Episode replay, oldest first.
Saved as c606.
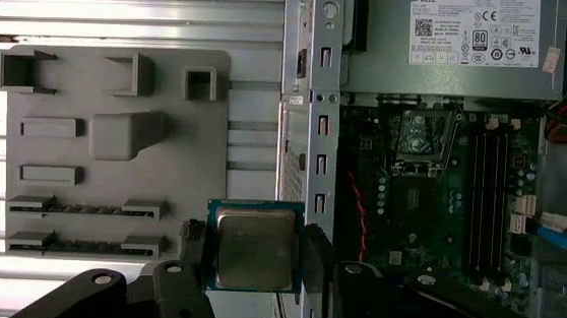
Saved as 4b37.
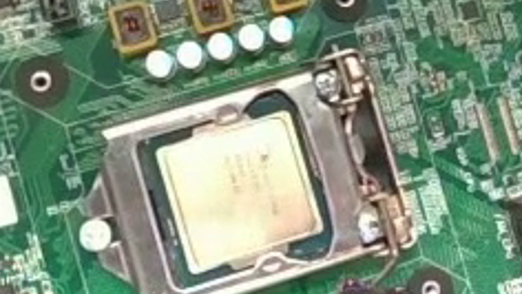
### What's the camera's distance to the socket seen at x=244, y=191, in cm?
about 20.3 cm

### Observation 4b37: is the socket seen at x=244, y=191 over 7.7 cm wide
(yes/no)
no

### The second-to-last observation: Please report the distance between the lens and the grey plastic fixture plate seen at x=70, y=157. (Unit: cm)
about 39.5 cm

